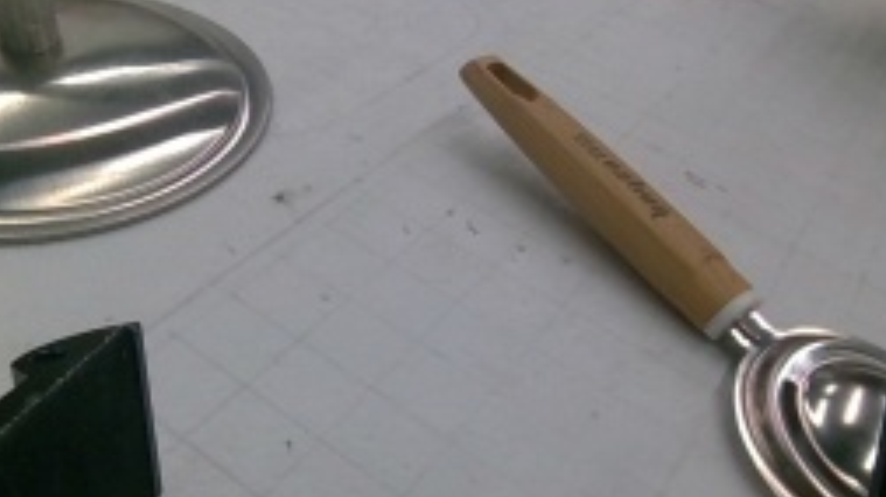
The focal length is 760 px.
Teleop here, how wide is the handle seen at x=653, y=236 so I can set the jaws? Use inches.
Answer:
0.8
